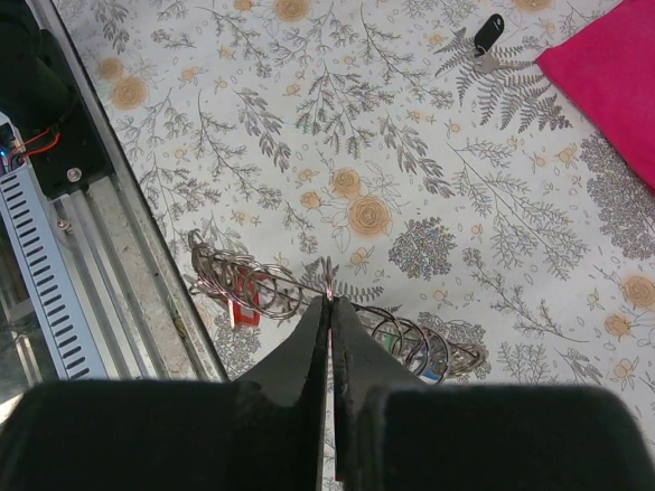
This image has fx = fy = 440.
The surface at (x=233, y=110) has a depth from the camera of 45.7 cm.
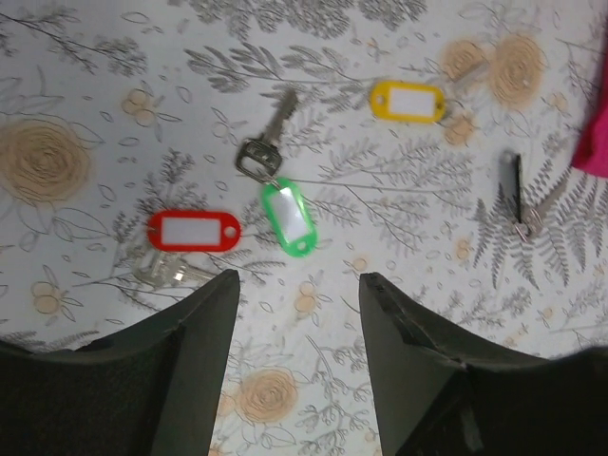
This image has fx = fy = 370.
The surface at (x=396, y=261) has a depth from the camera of 24.2 cm.
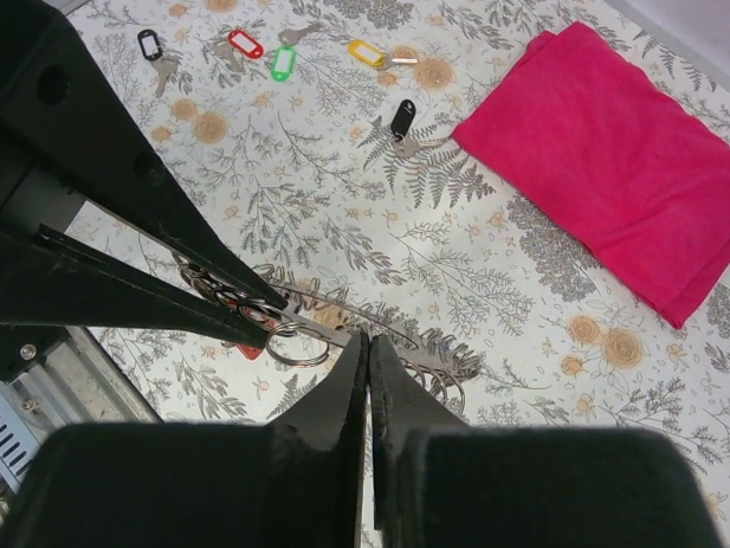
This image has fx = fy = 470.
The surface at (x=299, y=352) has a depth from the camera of 45.4 cm.
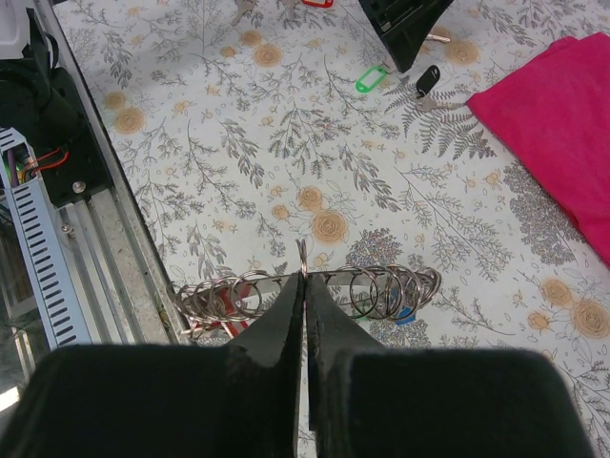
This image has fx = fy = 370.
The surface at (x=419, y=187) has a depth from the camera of 43.5 cm.
